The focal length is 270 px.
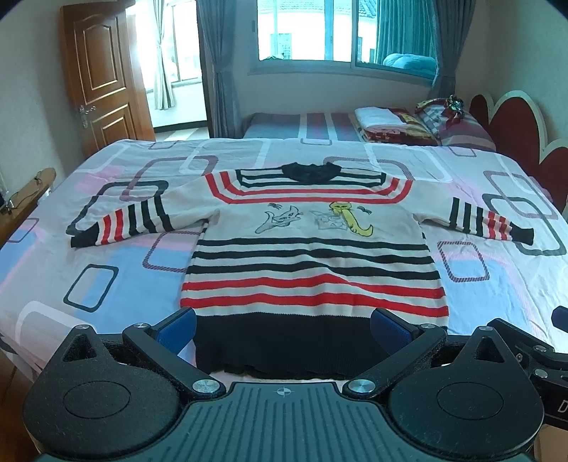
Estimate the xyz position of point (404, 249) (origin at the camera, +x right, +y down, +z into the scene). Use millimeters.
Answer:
(214, 6, 461)

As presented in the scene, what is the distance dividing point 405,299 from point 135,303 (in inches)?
17.28

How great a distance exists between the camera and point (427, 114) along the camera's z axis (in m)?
1.67

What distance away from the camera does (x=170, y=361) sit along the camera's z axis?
0.233 ft

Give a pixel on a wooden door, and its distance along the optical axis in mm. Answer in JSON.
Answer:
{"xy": [103, 82], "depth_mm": 1390}

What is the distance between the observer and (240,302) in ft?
1.26

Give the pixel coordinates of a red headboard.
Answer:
(515,132)

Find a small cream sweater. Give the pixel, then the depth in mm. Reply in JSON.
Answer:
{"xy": [312, 245], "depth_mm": 469}

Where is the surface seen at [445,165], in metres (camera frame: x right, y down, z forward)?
(0.513, -0.265, 0.729)

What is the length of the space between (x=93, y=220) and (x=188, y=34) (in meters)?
3.74

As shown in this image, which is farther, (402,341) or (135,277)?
(135,277)

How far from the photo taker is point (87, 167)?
683mm

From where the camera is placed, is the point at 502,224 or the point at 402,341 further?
the point at 502,224

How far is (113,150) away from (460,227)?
3.683ft

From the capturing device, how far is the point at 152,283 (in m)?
0.41

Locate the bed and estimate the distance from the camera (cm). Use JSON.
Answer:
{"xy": [107, 277], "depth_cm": 41.6}

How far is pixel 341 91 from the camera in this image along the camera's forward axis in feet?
6.32

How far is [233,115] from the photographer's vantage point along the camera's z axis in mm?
1934

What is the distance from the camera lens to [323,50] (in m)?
1.91

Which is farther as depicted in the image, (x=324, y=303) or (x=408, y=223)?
(x=408, y=223)

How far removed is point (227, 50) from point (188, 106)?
1976 millimetres
